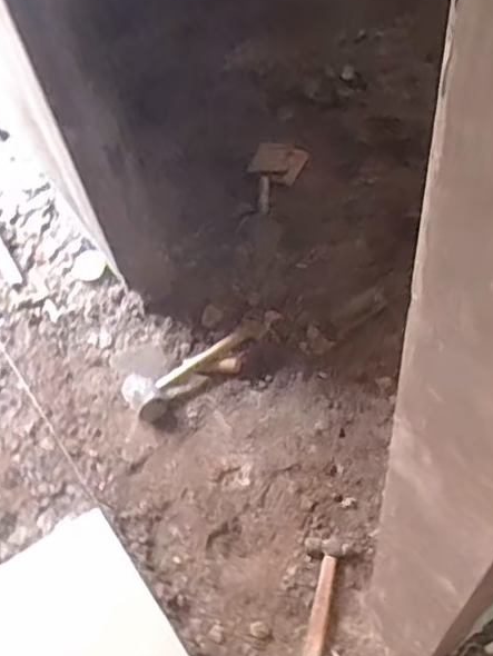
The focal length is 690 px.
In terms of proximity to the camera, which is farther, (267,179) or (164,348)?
(267,179)

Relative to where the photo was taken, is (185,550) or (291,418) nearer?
(185,550)

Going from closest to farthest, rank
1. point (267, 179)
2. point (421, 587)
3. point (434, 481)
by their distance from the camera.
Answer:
1. point (434, 481)
2. point (421, 587)
3. point (267, 179)

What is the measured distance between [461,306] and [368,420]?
3.996 feet

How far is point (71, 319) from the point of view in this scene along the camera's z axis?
1891 mm

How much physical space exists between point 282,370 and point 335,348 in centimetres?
14.3

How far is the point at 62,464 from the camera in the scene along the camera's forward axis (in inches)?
63.57

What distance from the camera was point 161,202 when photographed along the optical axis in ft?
6.33

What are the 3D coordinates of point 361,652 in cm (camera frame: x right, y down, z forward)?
(21.9, 63.2, 126.0)

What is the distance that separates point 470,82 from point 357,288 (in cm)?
144.4

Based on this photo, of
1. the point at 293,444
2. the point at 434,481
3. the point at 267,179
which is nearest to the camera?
the point at 434,481

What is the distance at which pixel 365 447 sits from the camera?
1520mm

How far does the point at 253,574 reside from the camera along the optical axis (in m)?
1.39

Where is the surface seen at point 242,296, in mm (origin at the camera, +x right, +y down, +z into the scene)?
(-1, -72, 1853)

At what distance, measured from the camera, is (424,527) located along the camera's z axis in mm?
610

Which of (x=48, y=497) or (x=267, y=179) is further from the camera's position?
(x=267, y=179)

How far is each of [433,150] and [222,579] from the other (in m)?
1.23

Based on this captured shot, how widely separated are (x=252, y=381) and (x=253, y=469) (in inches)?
8.98

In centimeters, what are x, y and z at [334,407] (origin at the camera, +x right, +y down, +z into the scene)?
(20.7, 18.7, 159.7)

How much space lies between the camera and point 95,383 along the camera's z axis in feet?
5.75

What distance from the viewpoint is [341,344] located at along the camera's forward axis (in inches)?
67.22

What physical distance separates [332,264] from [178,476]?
2.391 ft

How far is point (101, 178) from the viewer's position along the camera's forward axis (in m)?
1.47
